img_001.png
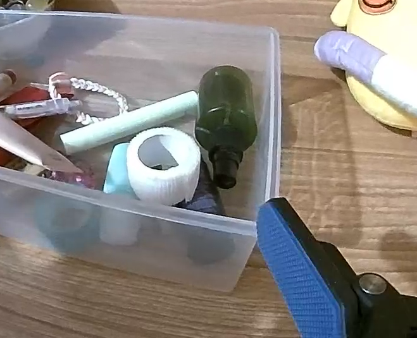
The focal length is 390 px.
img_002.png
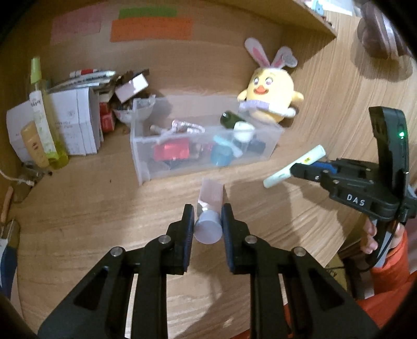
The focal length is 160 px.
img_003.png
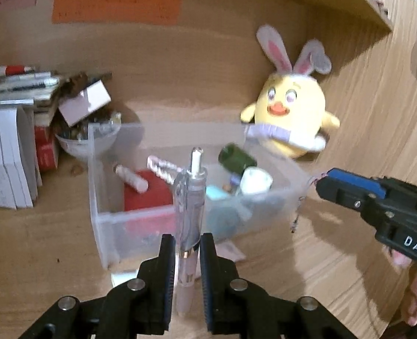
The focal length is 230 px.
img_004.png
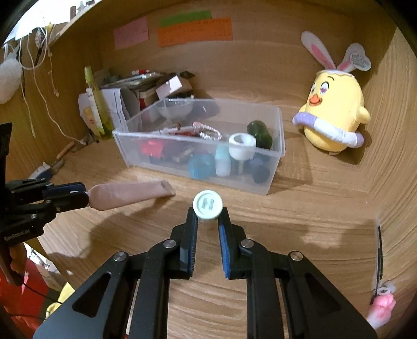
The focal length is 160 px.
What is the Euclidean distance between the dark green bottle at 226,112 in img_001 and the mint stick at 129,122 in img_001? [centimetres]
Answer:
Close to 7.3 centimeters.
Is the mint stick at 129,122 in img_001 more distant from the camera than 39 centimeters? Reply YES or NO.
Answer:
NO
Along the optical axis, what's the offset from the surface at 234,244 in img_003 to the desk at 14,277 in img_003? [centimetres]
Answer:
Something like -11.6 centimeters.
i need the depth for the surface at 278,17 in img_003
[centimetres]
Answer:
40.3 centimeters or so.
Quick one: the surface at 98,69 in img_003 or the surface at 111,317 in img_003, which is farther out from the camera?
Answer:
The more distant is the surface at 98,69 in img_003.
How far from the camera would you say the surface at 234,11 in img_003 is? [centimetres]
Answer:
Looks like 36.2 centimeters.
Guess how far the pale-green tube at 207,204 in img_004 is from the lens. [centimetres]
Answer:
About 11.3 centimeters.
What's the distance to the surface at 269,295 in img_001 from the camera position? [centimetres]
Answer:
It's 21.2 centimeters away.
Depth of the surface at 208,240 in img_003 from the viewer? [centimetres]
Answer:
11.4 centimeters, roughly.
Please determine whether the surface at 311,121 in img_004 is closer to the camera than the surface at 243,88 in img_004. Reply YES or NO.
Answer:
YES
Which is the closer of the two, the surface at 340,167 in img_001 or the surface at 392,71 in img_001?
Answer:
That's the surface at 392,71 in img_001.
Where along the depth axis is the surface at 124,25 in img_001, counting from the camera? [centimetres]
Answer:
I'd say 26.6 centimeters.
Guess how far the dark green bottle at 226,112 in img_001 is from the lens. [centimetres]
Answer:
Its depth is about 24.6 centimeters.
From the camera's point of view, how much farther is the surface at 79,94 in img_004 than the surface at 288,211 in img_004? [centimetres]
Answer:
17.4 centimeters more distance.
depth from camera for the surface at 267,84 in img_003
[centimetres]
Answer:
45.0 centimeters or so.
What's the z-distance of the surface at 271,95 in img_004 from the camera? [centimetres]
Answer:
Approximately 36.1 centimeters.
